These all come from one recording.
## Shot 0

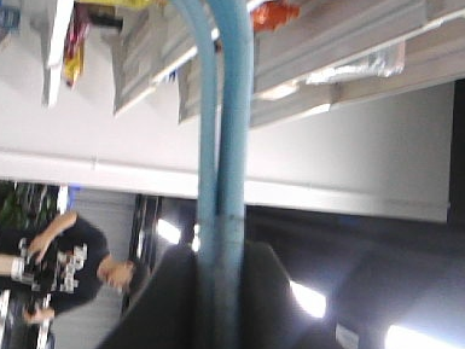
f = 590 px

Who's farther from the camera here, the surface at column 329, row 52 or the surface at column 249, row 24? surface at column 329, row 52
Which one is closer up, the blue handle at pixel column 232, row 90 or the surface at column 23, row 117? blue handle at pixel column 232, row 90
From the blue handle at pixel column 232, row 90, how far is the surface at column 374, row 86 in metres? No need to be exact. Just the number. 1.6
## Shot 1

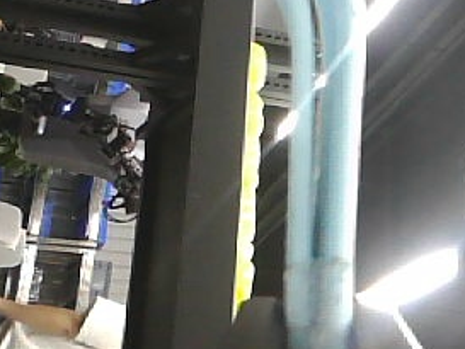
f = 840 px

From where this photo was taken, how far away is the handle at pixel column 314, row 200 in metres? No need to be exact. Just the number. 0.1
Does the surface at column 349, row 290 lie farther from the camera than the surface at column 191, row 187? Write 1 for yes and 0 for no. 0
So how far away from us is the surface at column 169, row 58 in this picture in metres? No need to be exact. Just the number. 2.0
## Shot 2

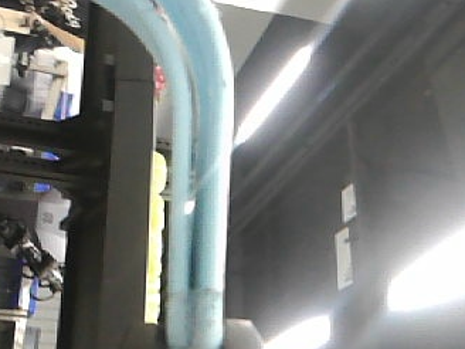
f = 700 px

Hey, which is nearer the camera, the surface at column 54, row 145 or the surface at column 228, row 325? surface at column 228, row 325
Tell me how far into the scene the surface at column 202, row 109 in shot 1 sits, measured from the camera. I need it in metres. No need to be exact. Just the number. 1.6
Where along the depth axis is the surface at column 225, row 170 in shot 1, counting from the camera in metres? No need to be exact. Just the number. 1.6
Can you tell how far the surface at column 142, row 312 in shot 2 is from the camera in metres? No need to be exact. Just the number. 1.5
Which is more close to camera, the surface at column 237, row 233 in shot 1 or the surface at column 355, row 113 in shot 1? surface at column 355, row 113 in shot 1
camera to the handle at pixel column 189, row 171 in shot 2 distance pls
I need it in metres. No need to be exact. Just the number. 0.1
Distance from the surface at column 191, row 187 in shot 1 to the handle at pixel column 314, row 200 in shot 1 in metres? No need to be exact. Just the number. 1.4
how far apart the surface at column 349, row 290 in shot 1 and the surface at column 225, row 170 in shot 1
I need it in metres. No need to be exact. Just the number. 1.4
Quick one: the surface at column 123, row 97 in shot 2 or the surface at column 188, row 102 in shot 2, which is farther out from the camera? surface at column 123, row 97 in shot 2
